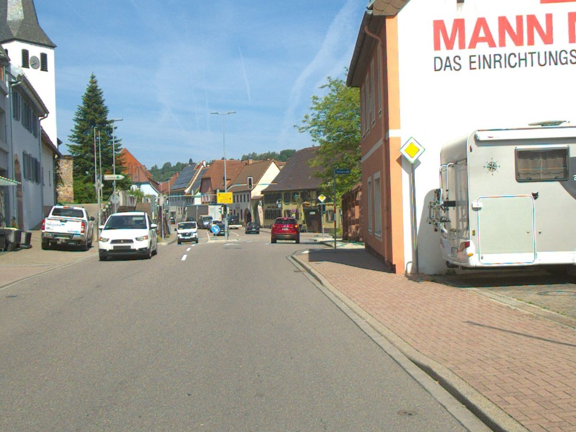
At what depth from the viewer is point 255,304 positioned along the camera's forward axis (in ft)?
39.1

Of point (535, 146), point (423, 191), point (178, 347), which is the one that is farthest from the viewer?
point (423, 191)

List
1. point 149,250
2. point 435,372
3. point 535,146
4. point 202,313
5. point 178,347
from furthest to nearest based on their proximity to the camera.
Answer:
point 149,250
point 535,146
point 202,313
point 178,347
point 435,372

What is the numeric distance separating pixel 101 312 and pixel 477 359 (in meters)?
6.14

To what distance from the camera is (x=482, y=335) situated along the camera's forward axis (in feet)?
27.5

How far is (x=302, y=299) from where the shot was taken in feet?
41.8

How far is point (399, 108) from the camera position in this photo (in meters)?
16.0

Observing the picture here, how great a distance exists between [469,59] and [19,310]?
36.1ft

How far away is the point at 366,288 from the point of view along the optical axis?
1425 centimetres

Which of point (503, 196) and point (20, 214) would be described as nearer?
point (503, 196)

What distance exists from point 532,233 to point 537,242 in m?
0.16

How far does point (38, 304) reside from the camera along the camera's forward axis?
12.3m

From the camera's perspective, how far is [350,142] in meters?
44.0

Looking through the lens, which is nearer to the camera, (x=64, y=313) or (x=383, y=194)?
(x=64, y=313)

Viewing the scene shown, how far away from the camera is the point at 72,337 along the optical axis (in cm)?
865

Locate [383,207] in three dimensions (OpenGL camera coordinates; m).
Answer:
(2.28, 0.21, -17.10)

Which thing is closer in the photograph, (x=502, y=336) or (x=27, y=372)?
(x=27, y=372)

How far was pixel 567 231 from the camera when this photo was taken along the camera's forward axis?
13.5m

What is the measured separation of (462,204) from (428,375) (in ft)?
23.6

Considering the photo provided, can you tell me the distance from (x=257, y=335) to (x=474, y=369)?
3143 millimetres

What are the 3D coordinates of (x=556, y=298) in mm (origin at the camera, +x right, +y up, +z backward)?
(4354, -1275, -11719)

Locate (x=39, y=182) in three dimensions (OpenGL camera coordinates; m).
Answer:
(-15.66, 2.00, -44.12)

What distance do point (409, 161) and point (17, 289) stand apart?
911cm
